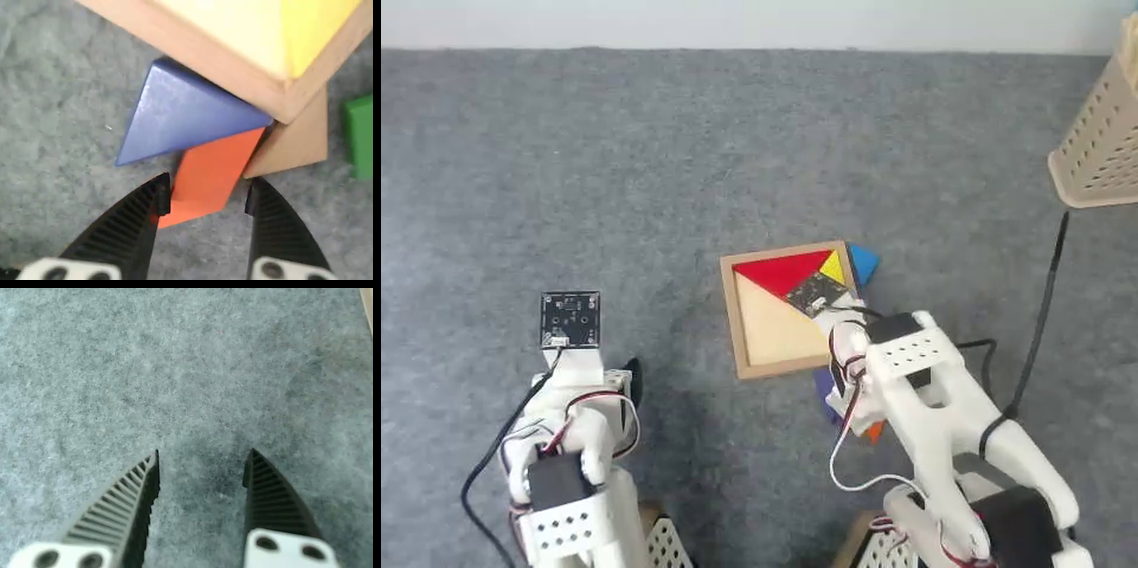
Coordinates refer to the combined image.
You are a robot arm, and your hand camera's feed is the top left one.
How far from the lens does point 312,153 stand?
0.11 m

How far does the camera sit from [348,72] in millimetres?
99

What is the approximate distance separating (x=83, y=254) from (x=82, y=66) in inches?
2.63

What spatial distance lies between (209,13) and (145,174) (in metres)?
0.07

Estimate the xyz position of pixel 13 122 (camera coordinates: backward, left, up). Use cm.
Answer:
(-11.5, 7.4, 0.6)

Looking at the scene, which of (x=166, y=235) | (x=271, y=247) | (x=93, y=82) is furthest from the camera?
(x=166, y=235)

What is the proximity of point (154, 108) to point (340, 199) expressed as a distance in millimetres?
100

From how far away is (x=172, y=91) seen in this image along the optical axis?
9.6 cm

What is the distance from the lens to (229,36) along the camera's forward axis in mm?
91

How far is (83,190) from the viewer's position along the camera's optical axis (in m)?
0.13

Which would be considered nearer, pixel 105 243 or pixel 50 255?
pixel 105 243

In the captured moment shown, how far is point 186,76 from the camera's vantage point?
3.71 inches

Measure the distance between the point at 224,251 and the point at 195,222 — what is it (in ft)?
0.09

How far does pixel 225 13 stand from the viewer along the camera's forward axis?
0.09 meters

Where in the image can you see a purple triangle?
[175, 120]

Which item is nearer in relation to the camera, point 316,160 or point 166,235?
point 316,160

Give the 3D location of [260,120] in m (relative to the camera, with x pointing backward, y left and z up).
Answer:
(-0.097, -0.028, 0.006)

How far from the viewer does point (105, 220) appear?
92mm
